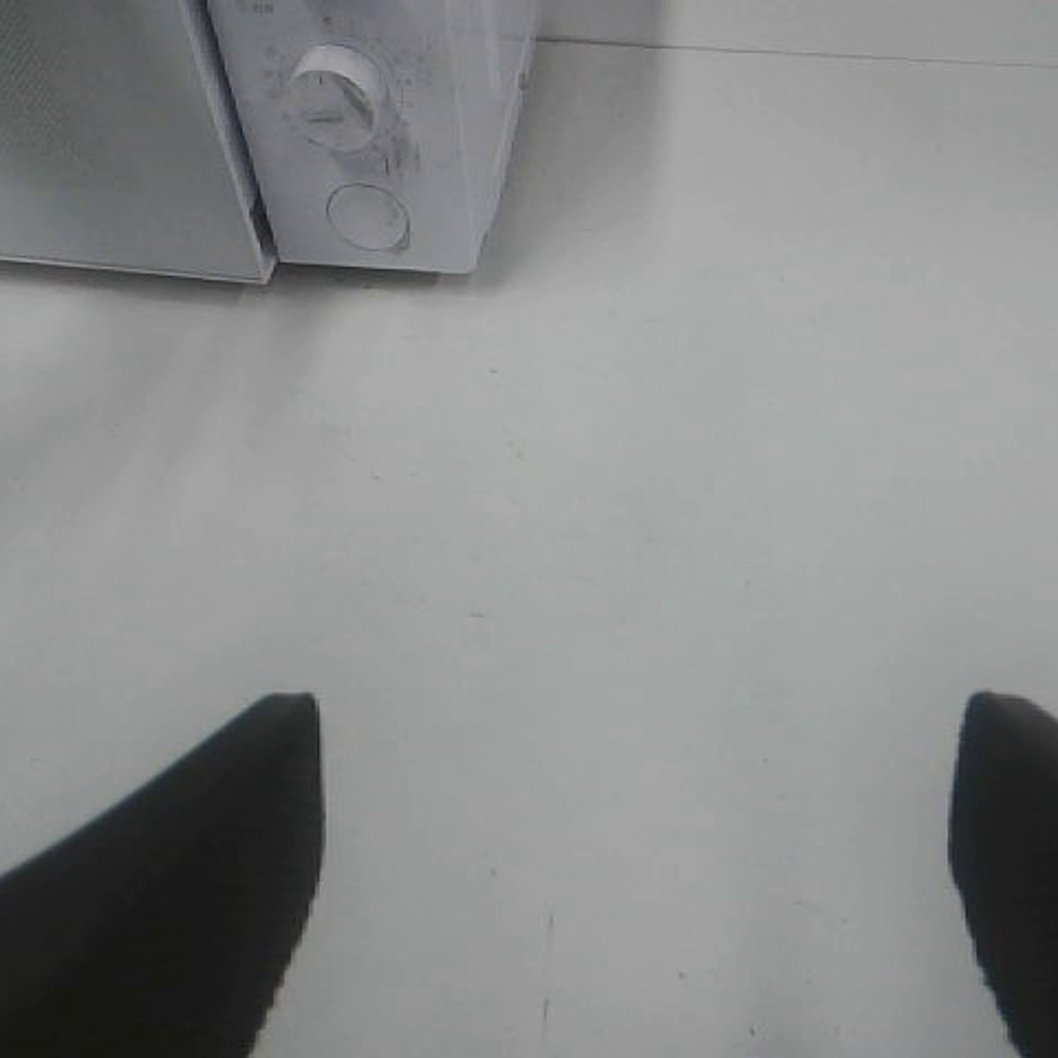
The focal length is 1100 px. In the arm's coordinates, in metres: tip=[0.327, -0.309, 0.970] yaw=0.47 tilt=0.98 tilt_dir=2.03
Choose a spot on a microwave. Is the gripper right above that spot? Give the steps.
Microwave: at (175, 137)
Spot straight below the gripper: below the picture
Offset right in the picture ≈ -0.189 m
Offset up in the picture ≈ 0.350 m
Picture right, in the arm's axes = (cos(yaw), sin(yaw)) = (cos(0.47), sin(0.47)) = (0.892, 0.453)
Picture up, in the arm's axes = (-sin(yaw), cos(yaw)) = (-0.453, 0.892)
Move = offset right * picture right + offset up * picture up = -0.189 * (0.892, 0.453) + 0.350 * (-0.453, 0.892) = (-0.327, 0.227) m
Target = tip + move = (0.327, -0.309) + (-0.327, 0.227) = (0.000, -0.082) m
Distance to move = sqrt((-0.327)^2 + 0.227^2) = 0.398 m
Lined up (within 0.02 m)? 0.398 >= 0.02, so no
